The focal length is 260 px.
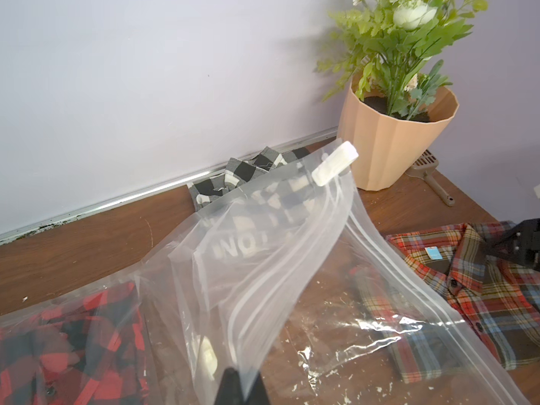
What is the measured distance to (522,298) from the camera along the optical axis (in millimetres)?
508

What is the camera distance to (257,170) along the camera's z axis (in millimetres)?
581

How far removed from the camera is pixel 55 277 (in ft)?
1.358

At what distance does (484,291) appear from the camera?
1.672ft

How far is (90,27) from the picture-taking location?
1.147 ft

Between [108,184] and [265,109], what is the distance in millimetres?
381

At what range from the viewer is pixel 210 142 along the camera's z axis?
0.585 m

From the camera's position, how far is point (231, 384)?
7.0 centimetres

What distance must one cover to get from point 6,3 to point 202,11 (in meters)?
0.251

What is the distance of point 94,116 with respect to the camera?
0.420 metres

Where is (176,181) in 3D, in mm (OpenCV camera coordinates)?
(-224, -44, 582)

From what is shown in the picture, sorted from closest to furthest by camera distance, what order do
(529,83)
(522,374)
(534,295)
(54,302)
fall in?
(54,302) < (522,374) < (534,295) < (529,83)

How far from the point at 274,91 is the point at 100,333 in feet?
1.808

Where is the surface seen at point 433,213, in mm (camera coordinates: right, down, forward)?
(353, 27, 614)

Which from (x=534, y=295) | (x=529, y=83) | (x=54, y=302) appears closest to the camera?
(x=54, y=302)

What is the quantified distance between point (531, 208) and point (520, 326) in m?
0.247

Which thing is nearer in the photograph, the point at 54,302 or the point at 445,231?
the point at 54,302

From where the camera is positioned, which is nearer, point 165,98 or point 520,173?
point 165,98

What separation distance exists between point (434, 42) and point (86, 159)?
2.040 feet

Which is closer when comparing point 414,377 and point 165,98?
point 414,377

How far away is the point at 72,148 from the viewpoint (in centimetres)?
43.1

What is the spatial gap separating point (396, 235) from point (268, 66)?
41.6 cm

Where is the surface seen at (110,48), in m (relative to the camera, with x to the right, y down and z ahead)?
(-0.244, -0.217, 0.377)
